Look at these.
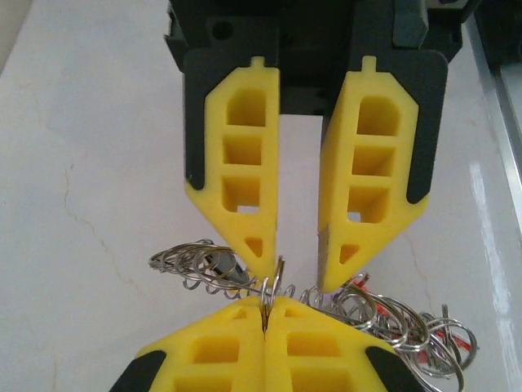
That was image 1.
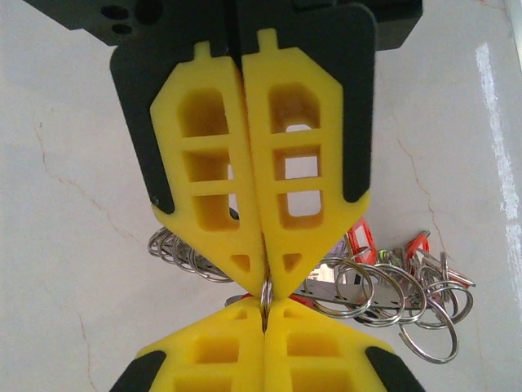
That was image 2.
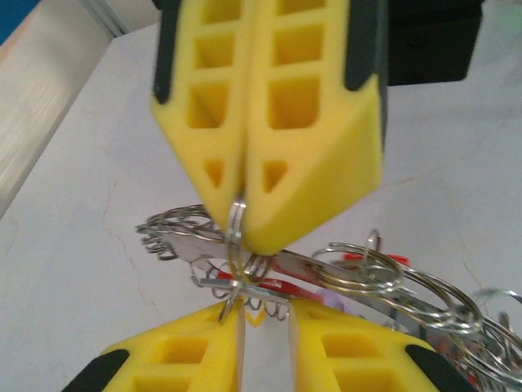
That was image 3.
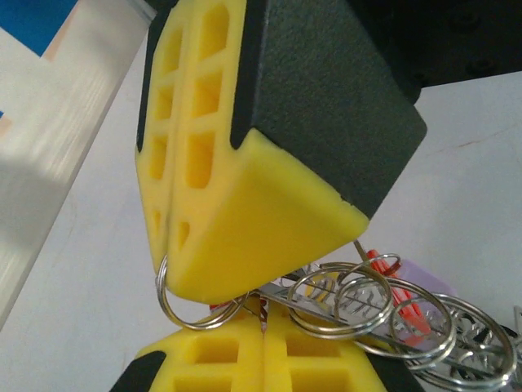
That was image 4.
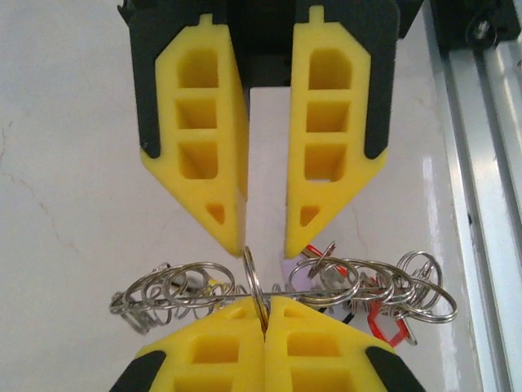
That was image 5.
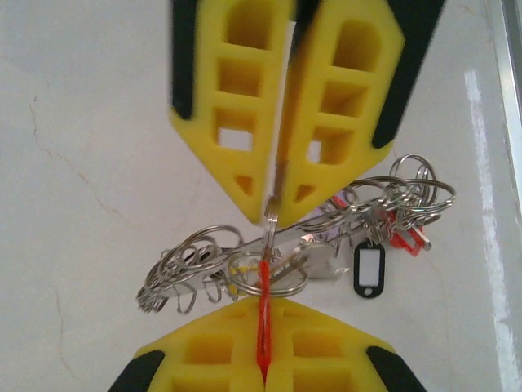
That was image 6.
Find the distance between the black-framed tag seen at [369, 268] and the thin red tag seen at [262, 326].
about 19.9 centimeters
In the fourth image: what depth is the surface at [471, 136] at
about 24.2 centimeters
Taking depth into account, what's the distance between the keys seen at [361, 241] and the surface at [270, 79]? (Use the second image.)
about 19.8 centimeters
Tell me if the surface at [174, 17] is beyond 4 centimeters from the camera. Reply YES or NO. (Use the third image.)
YES
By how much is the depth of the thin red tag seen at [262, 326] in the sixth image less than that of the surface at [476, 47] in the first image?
24.7 centimeters
